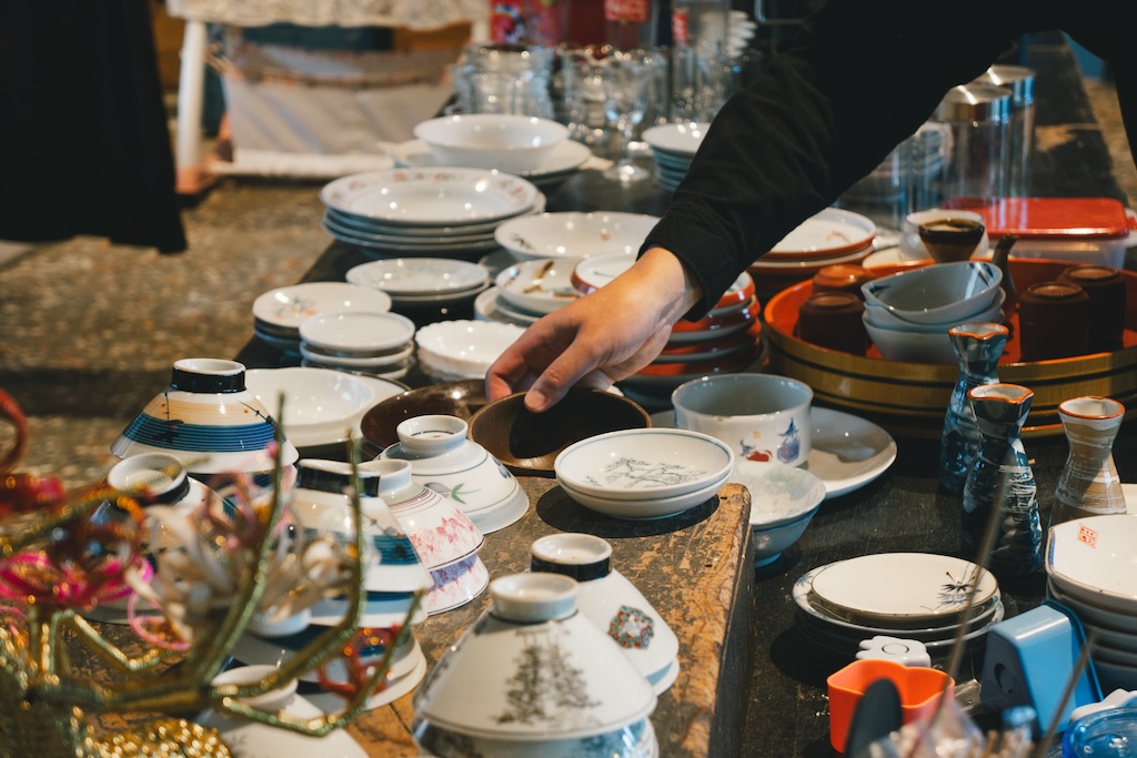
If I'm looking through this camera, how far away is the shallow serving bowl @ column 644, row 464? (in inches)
The camera is 43.7 inches from the shallow serving bowl @ column 644, row 464.
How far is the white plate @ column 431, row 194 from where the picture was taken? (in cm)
It's 182.5 centimetres away.
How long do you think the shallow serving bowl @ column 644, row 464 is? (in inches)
4.2 inches end to end.
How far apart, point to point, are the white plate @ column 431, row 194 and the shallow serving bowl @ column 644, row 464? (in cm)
Roughly 77.2 centimetres.
